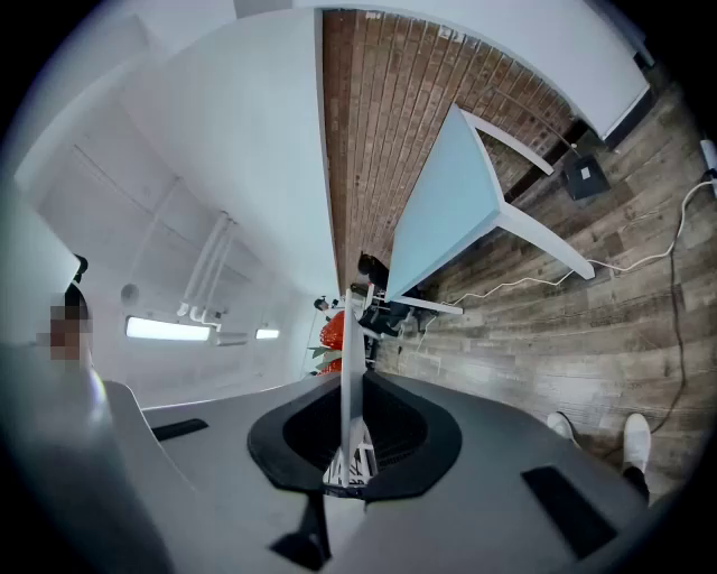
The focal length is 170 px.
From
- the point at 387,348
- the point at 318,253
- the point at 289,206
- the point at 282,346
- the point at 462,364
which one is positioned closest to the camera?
the point at 462,364

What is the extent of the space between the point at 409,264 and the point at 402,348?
2.089m

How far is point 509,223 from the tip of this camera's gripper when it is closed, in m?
0.529

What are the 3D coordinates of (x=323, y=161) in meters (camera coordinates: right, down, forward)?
(-0.243, -0.847, 0.971)

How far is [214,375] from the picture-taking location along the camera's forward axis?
250.4 centimetres

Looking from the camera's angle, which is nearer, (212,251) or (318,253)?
(212,251)

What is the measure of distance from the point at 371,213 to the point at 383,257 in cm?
87.4

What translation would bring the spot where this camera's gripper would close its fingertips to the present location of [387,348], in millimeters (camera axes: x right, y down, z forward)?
(588, 1212, 3303)

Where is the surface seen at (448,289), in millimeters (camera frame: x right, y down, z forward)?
(981, 21, 1732)

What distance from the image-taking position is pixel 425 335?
80.68 inches

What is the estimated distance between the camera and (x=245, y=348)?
3.506m

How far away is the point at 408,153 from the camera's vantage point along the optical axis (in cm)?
90.4

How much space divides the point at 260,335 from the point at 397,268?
3529 millimetres

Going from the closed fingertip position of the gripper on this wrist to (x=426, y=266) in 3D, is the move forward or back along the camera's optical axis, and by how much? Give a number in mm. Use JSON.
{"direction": "forward", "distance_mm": 610}

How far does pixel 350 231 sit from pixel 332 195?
1.868 feet

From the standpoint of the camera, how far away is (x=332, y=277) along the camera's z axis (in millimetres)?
3334

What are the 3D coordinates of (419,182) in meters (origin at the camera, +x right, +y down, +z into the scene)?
(0.423, -0.743, 1.039)

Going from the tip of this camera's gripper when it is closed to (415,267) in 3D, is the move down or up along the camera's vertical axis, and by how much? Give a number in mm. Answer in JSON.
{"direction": "up", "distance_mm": 162}

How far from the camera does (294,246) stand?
228.0 centimetres

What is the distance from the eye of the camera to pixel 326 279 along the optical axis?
3563mm

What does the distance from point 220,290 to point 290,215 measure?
5.990 ft

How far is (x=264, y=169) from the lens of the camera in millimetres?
1050

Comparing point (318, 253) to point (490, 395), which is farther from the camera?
point (318, 253)

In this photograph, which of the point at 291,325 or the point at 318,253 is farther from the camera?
the point at 291,325

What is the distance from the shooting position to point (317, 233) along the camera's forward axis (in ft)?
6.131

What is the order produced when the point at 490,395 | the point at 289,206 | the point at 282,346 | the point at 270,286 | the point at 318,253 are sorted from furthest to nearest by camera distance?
1. the point at 282,346
2. the point at 270,286
3. the point at 318,253
4. the point at 289,206
5. the point at 490,395

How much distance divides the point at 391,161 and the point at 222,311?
2.716 metres
